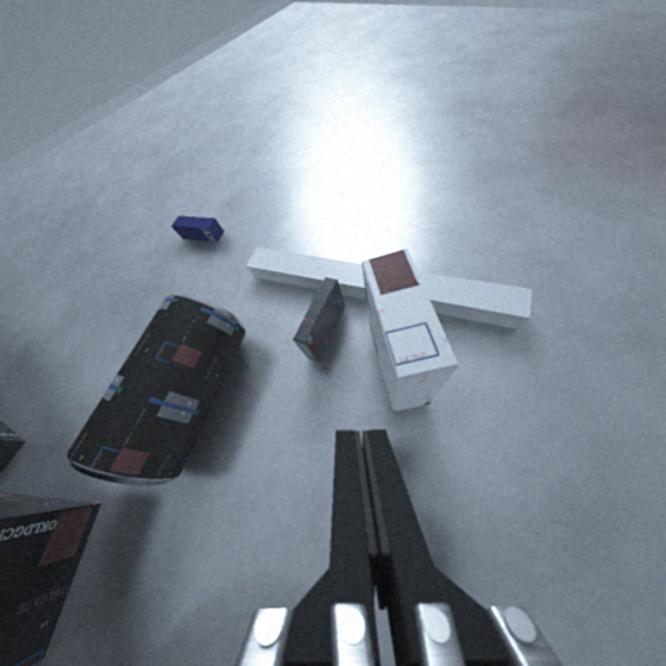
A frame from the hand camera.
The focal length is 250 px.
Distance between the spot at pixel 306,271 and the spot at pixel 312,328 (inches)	3.0
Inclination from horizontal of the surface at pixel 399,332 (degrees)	0
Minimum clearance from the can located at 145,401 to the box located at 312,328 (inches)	2.0
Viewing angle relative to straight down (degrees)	28
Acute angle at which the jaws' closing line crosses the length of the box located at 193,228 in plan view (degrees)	17
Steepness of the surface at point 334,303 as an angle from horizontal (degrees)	90
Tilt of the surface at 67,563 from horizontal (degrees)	90
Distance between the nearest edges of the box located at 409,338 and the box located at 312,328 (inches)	1.1
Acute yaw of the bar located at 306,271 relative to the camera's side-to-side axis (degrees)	20
